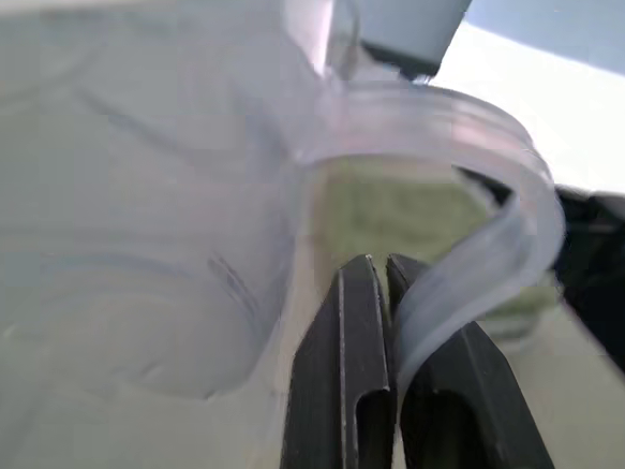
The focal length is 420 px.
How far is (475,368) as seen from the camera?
0.198ft

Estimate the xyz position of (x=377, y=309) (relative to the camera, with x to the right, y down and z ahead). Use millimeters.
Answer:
(10, 12, 68)

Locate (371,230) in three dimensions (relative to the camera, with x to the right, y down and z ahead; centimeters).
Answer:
(3.9, -0.3, 28.0)

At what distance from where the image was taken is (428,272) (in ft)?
0.247

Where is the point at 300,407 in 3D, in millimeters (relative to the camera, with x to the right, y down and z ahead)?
(-2, 24, 59)

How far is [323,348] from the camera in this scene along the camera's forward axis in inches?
2.54

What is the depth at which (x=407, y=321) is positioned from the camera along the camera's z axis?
6.7 cm

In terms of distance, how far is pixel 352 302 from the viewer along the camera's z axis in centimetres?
7.0

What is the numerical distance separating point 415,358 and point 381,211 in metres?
0.233

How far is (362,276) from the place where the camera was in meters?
0.075

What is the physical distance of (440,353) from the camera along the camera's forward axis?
0.062 m

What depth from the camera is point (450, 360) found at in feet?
0.201

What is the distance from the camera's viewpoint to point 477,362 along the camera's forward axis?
0.061 meters
